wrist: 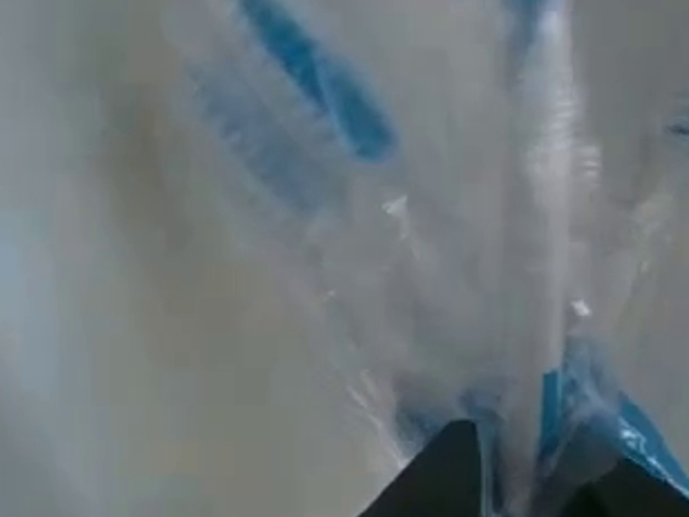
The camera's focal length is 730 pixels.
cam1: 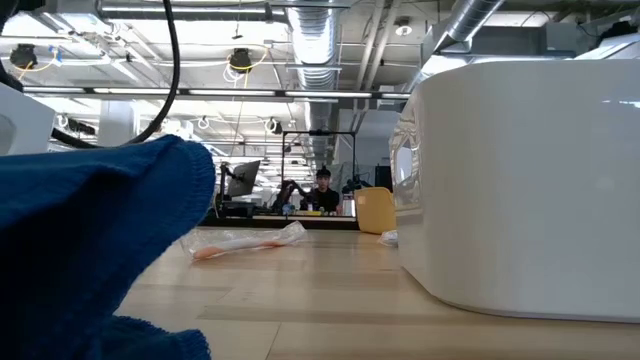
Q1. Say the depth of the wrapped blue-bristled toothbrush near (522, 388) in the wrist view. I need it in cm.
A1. 11.1 cm

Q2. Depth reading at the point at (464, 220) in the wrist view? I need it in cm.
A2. 12.7 cm

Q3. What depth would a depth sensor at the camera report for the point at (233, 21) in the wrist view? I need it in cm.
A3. 12.6 cm

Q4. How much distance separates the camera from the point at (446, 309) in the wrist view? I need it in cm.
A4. 12.6 cm

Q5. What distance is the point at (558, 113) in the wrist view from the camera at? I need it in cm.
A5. 12.5 cm

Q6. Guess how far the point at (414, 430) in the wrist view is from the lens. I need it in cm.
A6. 12.7 cm

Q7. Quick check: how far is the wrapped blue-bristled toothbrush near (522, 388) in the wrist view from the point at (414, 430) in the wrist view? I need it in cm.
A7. 2.4 cm

